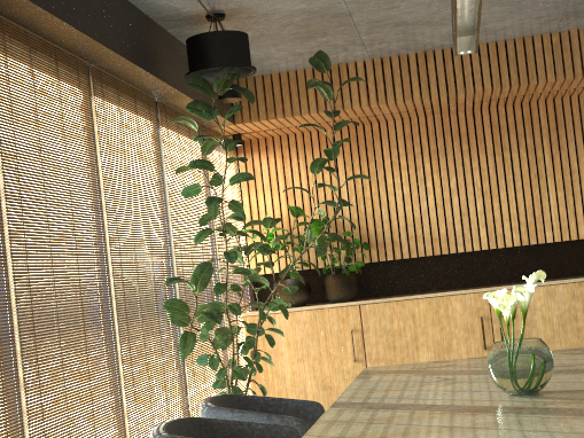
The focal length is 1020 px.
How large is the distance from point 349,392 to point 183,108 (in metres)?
3.85

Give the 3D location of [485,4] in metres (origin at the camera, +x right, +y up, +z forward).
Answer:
(1.49, 1.65, 7.88)

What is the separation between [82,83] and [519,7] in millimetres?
3652

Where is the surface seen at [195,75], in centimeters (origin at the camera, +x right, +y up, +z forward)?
(-68, 101, 719)

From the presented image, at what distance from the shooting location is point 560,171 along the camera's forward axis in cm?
1022

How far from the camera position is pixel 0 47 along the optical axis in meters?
5.24

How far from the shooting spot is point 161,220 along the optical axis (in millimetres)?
7745

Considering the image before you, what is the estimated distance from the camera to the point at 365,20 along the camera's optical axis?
7.96 metres

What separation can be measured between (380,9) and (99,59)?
2.33 meters

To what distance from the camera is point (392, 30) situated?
27.6 feet

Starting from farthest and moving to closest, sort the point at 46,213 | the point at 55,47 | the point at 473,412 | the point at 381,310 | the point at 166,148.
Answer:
the point at 381,310, the point at 166,148, the point at 55,47, the point at 46,213, the point at 473,412

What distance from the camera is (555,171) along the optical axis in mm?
10224

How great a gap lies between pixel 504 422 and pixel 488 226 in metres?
6.62

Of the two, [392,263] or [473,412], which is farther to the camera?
[392,263]

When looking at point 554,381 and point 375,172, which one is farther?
point 375,172

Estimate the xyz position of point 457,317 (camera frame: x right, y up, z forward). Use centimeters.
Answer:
(158, -94, 973)

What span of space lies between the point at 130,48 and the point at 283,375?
4.37 meters

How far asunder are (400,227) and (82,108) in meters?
4.87

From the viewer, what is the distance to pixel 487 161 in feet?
34.6

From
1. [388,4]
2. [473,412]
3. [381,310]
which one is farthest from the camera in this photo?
[381,310]

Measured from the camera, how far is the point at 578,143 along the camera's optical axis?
1020 cm

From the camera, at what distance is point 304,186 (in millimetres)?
10635

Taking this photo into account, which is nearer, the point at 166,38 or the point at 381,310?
the point at 166,38
